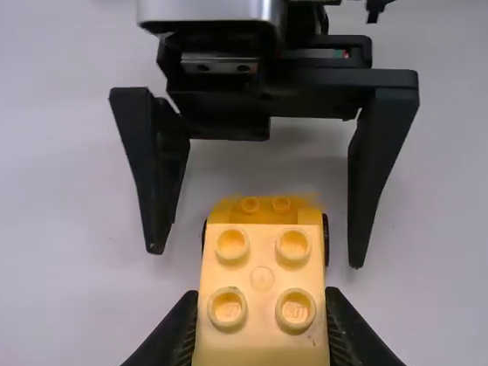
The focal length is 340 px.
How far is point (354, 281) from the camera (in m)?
0.173
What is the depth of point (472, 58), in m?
0.266
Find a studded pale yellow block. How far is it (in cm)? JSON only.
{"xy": [262, 328], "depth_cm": 8.5}
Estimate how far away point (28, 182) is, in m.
0.234
